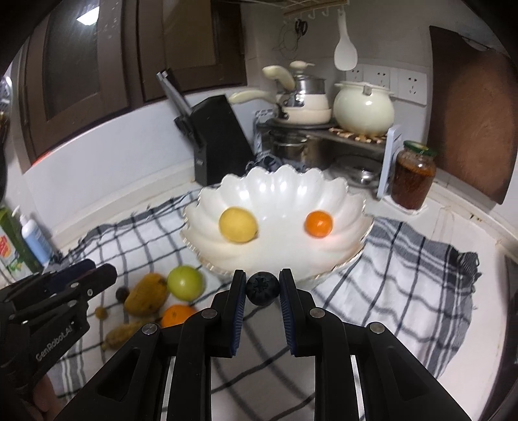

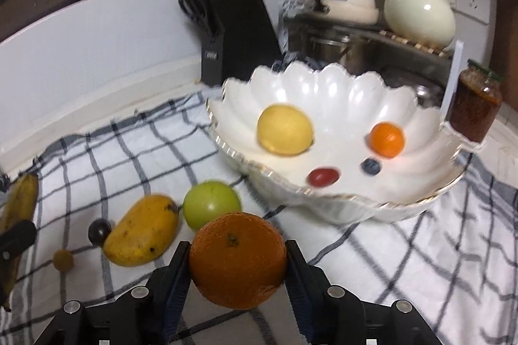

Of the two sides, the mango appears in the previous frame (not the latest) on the left.
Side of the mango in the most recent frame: left.
